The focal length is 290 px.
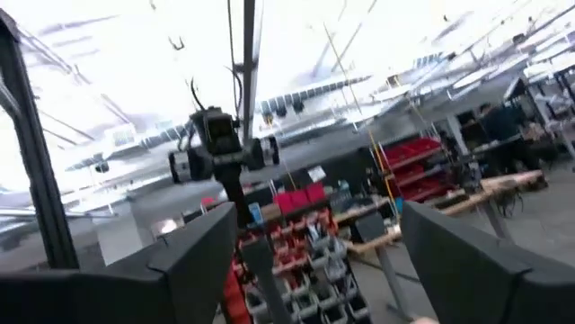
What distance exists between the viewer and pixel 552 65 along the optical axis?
211.61 inches

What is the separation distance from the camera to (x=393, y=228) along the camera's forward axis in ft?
8.533

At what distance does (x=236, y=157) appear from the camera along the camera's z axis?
506 millimetres

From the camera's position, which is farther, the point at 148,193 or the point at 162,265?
the point at 148,193

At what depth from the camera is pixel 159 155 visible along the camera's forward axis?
16.359 ft

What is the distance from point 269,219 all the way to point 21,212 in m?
3.997

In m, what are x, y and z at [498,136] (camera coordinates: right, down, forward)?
(4.249, -0.565, 5.789)

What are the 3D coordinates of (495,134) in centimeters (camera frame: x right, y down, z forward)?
(421.0, -60.3, 581.1)

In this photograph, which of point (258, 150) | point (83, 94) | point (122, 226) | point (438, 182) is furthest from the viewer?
point (438, 182)

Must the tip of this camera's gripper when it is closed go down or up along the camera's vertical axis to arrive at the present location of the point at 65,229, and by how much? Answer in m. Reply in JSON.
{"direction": "down", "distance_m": 0.114}

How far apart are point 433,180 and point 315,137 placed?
2.698m

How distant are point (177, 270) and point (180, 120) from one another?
475.1cm

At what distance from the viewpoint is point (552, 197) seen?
436.1 cm

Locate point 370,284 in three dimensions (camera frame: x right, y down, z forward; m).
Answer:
(1.078, 1.576, 3.768)

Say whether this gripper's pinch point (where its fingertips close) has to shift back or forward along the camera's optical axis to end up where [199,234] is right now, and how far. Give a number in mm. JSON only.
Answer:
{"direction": "back", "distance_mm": 33}

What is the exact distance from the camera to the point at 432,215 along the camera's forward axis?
0.288 ft

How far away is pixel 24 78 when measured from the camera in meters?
0.624

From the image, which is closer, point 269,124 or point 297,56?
point 297,56

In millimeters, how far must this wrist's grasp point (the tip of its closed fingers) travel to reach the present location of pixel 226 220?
34

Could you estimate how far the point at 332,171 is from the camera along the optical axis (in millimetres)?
6126

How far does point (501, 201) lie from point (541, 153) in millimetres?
3990

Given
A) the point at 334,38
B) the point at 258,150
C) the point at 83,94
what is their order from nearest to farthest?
the point at 258,150 → the point at 83,94 → the point at 334,38

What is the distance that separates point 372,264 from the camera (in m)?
4.514

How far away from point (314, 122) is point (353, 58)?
145.7 cm

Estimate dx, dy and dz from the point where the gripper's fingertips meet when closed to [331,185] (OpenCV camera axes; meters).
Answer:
(0.905, 0.432, 5.957)

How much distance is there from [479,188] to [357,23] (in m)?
2.587

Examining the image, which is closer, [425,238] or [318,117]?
[425,238]
